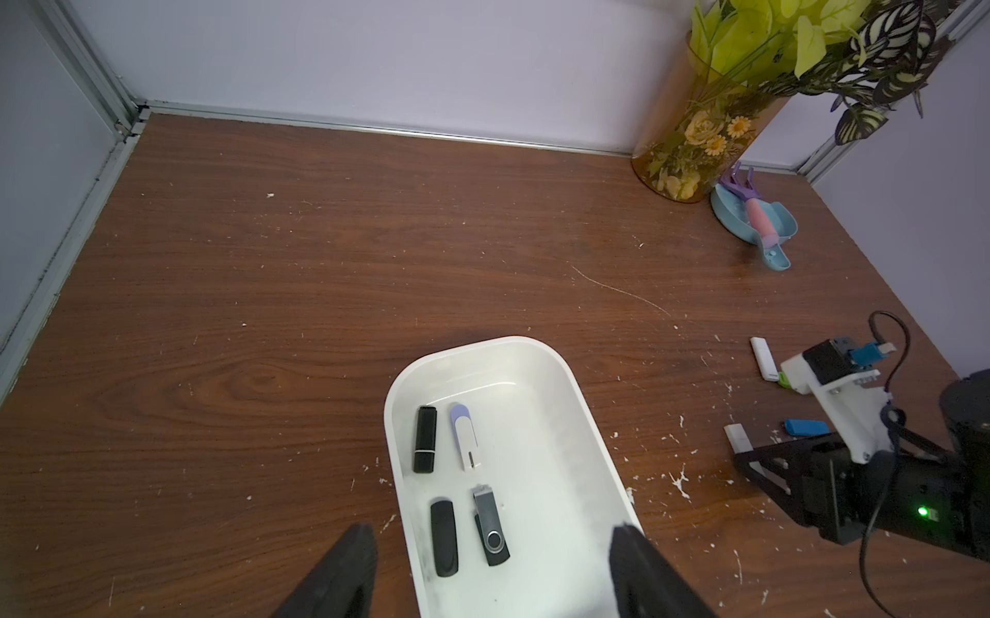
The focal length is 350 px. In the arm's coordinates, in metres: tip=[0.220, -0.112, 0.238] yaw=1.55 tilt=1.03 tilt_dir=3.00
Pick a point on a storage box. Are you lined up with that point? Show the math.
Storage box: at (547, 455)
Spot straight below the gripper: (439, 544)
Gap right in the picture ≈ 0.099 m
Gap up in the picture ≈ 0.070 m
Picture right, in the arm's axes = (cos(yaw), sin(yaw)) = (cos(1.55), sin(1.55)) = (0.021, 1.000)
Picture up, in the arm's axes = (-sin(yaw), cos(yaw)) = (-1.000, 0.021)
Move = gap right * picture right + gap up * picture up = 0.099 * (0.021, 1.000) + 0.070 * (-1.000, 0.021) = (-0.068, 0.100) m
Goal = tip + move = (0.220, -0.112) + (-0.068, 0.100) = (0.152, -0.012) m
Length of the move = sqrt((-0.068)^2 + 0.100^2) = 0.121 m
Lined up (within 0.02 m)? 0.121 >= 0.02, so no
